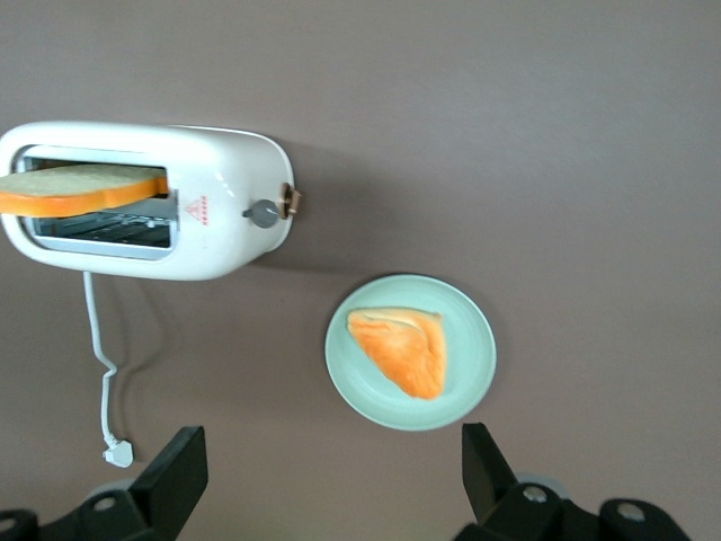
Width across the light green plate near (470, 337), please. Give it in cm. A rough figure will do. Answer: 20 cm.
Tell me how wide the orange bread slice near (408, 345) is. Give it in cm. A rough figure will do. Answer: 9 cm.
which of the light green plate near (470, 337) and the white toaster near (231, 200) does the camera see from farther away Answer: The light green plate.
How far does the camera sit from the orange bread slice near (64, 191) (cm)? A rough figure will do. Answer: 30 cm.
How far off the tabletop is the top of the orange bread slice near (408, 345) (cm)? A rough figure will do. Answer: 5 cm.
